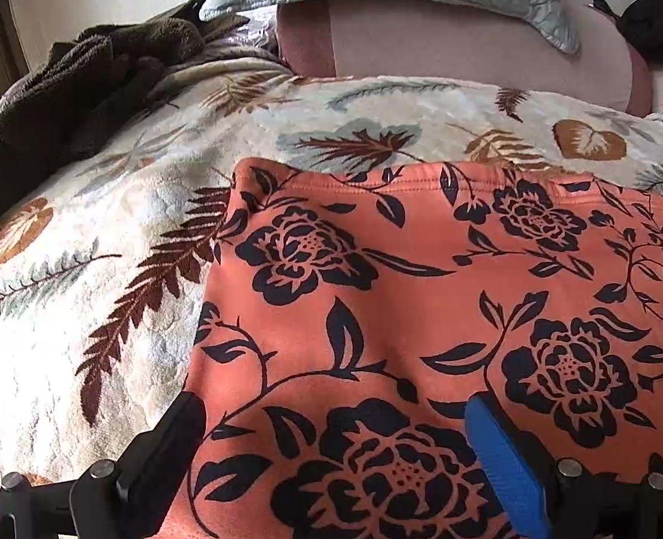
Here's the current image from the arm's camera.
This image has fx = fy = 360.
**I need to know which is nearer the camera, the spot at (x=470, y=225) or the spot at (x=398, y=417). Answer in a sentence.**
The spot at (x=398, y=417) is in front.

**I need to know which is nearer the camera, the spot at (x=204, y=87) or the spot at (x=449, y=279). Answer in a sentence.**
The spot at (x=449, y=279) is in front.

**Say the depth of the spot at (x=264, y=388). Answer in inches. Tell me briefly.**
5.2in.

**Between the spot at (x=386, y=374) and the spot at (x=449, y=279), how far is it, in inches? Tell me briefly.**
Roughly 2.7in in a straight line.

